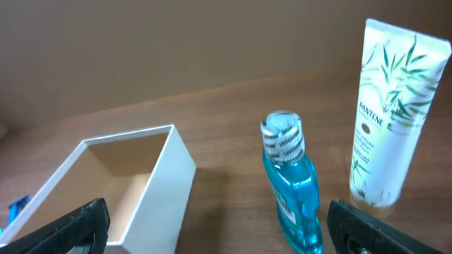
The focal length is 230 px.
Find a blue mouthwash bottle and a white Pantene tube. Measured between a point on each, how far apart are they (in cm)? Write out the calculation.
Blue mouthwash bottle: pixel (287, 163), depth ≈ 18.3 cm
White Pantene tube: pixel (405, 56), depth ≈ 15.8 cm
Gap across the image ≈ 10.9 cm
Depth gap = 18.3 - 15.8 = 2.5 cm
Total distance = sqrt(gap across the image^2 + depth gap^2) = sqrt(10.9^2 + 2.5^2) = 11.2 cm
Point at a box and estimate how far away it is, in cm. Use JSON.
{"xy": [131, 168], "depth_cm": 43.3}
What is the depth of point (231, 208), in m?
0.329
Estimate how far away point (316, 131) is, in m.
0.399
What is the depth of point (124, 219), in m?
0.369
